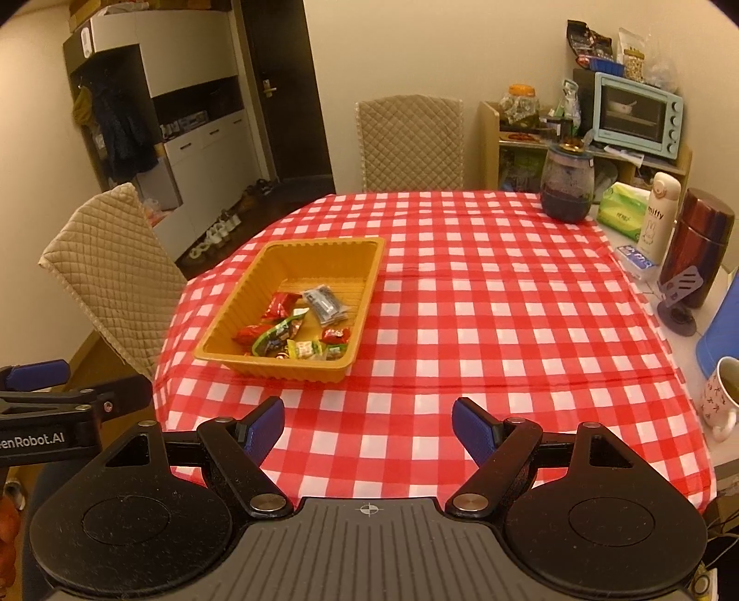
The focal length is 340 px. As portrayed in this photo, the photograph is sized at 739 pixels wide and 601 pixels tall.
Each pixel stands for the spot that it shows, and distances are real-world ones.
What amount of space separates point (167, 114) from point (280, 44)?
133.7 centimetres

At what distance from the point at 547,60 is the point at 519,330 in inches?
55.75

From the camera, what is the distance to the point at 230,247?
240.3 centimetres

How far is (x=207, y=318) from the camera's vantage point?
0.555 meters

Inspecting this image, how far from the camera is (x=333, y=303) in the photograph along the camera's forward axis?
508mm

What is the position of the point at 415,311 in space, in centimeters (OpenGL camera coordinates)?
(6.9, 1.2, -50.5)

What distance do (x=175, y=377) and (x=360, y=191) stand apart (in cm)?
144.1

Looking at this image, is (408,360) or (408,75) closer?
(408,360)

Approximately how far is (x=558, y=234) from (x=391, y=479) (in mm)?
584

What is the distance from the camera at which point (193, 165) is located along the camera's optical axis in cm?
218.3

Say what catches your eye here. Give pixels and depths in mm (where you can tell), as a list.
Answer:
- green tissue pack (621, 211): 600 mm
- mug (721, 398)
- brown flask (698, 250)
- grey packet (326, 303): 504 mm
- dark jar (567, 185): 608 mm
- yellow plastic basket (370, 282): 460 mm

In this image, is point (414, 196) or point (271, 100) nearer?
point (414, 196)

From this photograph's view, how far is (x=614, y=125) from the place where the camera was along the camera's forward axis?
93.6 cm

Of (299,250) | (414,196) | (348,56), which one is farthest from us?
(348,56)

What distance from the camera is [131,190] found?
887 millimetres

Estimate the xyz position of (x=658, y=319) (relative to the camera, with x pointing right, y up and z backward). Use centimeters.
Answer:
(48.0, 0.0, -42.1)

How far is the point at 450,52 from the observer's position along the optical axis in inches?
44.77

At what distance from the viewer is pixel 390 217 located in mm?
733
